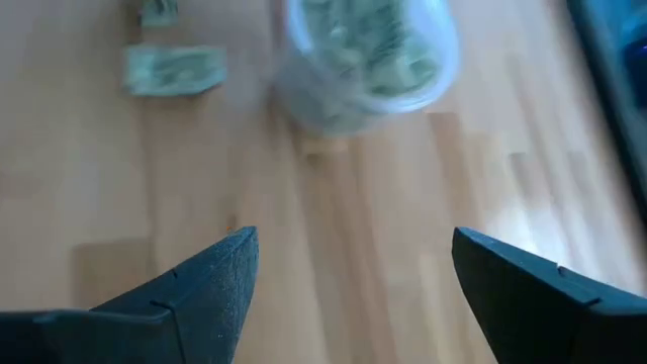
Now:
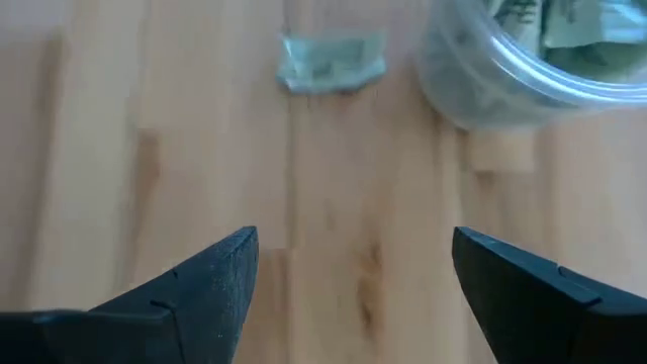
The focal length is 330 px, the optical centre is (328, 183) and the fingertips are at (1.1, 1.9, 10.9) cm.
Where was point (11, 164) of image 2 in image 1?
out of view
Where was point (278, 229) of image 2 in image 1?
[139, 220]
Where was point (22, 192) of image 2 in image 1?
out of view
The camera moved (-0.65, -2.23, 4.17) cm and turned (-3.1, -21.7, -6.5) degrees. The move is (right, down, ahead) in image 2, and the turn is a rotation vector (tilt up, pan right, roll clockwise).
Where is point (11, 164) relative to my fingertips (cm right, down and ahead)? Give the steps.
In image 1: out of view, so can't triangulate
Depth by eye: about 17.3 cm
Right of the camera: about -16.9 cm
Down from the camera: about -1.0 cm
Offset = (right, down, depth) - fingertips = (-16.9, -1.0, 17.3) - (1.1, 1.9, 10.9) = (-18.0, -2.9, 6.4) cm
Between the fingers? no
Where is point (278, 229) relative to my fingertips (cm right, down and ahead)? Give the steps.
In image 1: (139, 220)
Lens distortion: small
Without the rotation = (139, 220) rotated by (3.1, 21.7, 6.5) degrees = (280, 186)
Parallax in y = 186 - 229 = -43 px
Pixels from centre = 186 - 183 = 3 px
Depth = (focal length * move down - pixels from centre * move ahead) / parallax = (330 * (-2.23) - 3 * 4.17) / (-43) = (-735.9 - 12.51) / (-43) = -748.41 / (-43) = 17.4 cm
Right of the camera = (x - centre x) * depth / focal length = (278 - 328) * 17.4 / 330 = -2.6 cm
Down from the camera = (y - centre y) * depth / focal length = (229 - 183) * 17.4 / 330 = 2.4 cm
Offset = (right, down, depth) - fingertips = (-2.6, 2.4, 17.4) - (1.1, 1.9, 10.9) = (-3.7, 0.5, 6.5) cm
Between the fingers? no
